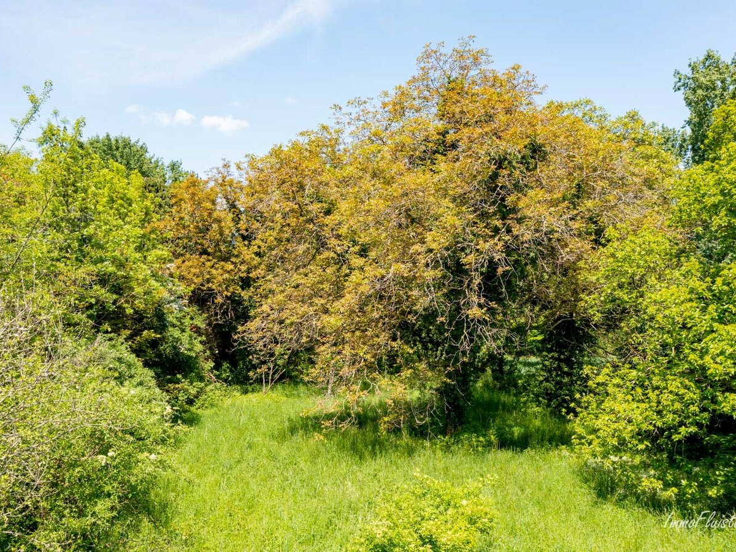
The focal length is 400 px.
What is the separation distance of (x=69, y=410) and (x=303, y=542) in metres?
3.60

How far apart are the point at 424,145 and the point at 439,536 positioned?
28.4ft

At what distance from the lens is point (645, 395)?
7.17m

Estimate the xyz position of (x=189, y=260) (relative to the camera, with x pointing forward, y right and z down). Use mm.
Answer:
(16990, -7424, -657)

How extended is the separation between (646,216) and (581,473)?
20.4 ft

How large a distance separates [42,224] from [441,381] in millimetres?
11076

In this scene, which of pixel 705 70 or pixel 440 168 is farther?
pixel 705 70

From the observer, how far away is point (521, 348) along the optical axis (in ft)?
39.1

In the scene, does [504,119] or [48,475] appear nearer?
[48,475]

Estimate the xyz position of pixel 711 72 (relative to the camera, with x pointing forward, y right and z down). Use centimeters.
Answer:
(1784, 1543, -917)

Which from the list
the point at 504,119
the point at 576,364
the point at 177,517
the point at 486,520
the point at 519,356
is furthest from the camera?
the point at 519,356

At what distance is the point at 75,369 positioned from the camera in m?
6.49

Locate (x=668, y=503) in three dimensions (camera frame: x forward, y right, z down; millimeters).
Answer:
(6481, 4901, 3696)

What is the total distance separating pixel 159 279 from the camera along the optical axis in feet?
44.9

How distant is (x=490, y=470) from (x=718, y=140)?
970cm

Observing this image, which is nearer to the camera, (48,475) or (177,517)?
(48,475)

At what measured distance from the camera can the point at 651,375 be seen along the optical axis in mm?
7321

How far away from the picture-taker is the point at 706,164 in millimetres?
7686

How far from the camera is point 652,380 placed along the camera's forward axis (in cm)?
707

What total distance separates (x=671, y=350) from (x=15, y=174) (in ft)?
56.2

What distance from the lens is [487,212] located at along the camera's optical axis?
9271 mm

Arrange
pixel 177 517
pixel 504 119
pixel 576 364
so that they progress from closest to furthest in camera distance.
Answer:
1. pixel 177 517
2. pixel 504 119
3. pixel 576 364

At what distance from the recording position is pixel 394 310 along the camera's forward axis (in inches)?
389
